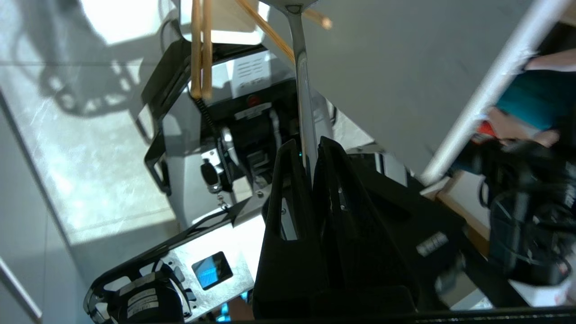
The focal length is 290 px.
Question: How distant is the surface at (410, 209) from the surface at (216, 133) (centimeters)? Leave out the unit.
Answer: 52.4

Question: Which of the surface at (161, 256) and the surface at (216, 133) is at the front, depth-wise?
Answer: surface at (161, 256)

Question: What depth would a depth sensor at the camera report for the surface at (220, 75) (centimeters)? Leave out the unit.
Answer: 66.5

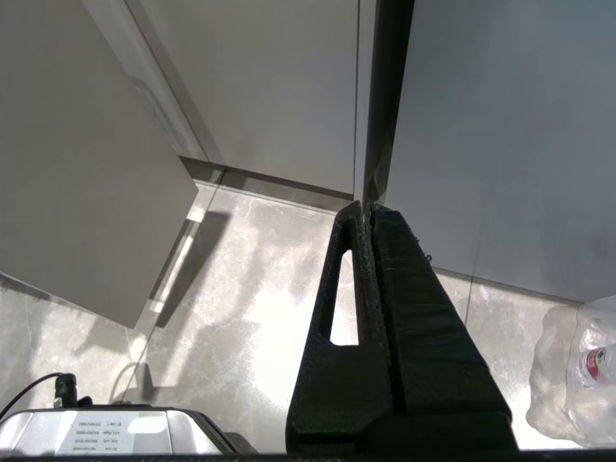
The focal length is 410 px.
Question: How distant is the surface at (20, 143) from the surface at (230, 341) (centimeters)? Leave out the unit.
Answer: 41.7

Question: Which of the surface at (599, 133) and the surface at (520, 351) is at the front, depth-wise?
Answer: surface at (599, 133)

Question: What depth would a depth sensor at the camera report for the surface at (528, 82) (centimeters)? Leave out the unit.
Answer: 32.5

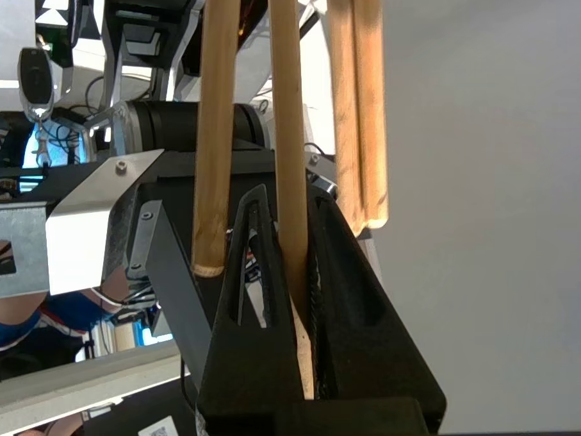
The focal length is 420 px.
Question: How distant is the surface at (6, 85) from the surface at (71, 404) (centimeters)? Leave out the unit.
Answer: 57.7

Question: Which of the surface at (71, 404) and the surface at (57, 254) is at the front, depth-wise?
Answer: surface at (57, 254)

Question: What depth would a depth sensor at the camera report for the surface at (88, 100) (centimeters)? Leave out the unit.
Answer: 111.9

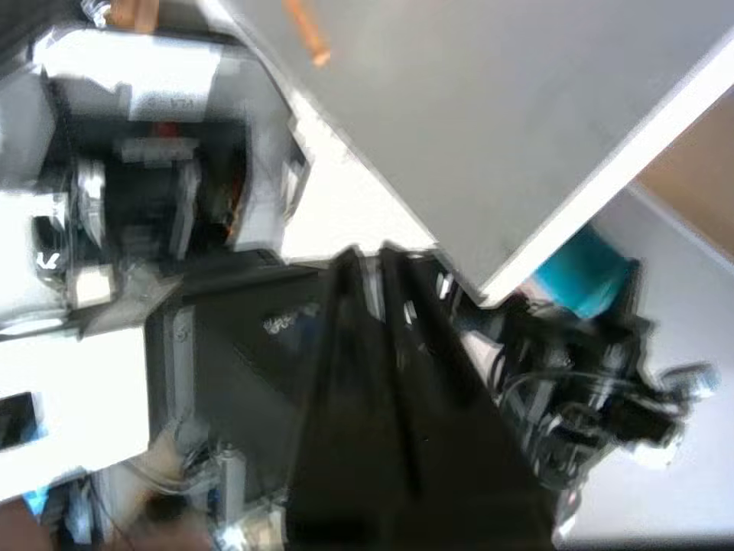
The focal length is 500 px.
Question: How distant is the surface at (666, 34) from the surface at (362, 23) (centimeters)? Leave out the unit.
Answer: 14.8

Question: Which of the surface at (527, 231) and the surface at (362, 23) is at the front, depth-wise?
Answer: surface at (527, 231)

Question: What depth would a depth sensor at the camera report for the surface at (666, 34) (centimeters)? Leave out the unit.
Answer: 18.2

